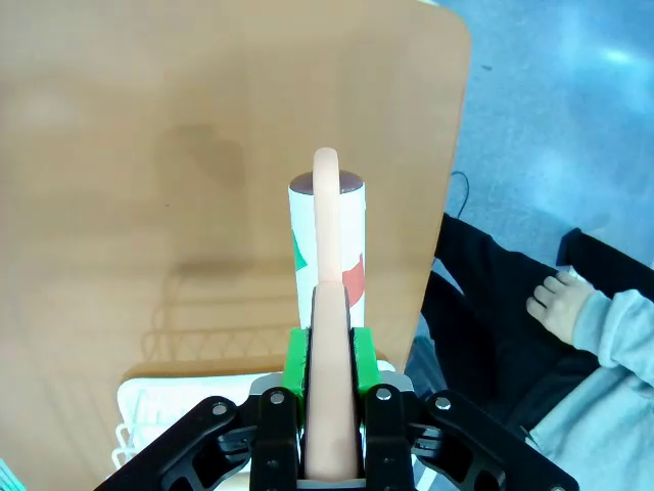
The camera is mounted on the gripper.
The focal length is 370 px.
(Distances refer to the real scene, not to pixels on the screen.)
How far are the point at (289,106) and the point at (375,444) from each other? Reply in plain English.
=> distance from the point at (289,106) to the point at (375,444) is roughly 10.1 inches
The point at (19,313) is how far from the camera? Reply in plain English.
=> The camera sees the point at (19,313) at a depth of 10.7 inches.
How far does the point at (89,117) lie from the point of view of this shot? Reply in plain English.
=> The z-distance from the camera to the point at (89,117) is 9.2 inches.
